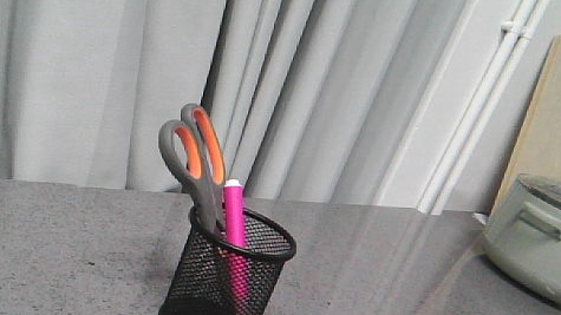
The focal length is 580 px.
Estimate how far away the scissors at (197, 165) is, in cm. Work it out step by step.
Actual size ≈ 8.6 cm
Edge pixels: (178, 121), (224, 226)
Size in pixels = √((224 − 178)² + (226 − 121)²) = 115 px
Distance from the camera = focal length × actual size ÷ size in pixels = 580 × 8.6 ÷ 115 = 43.4 cm
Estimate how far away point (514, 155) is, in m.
1.183
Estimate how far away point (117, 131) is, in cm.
63.6
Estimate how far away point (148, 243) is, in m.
0.585
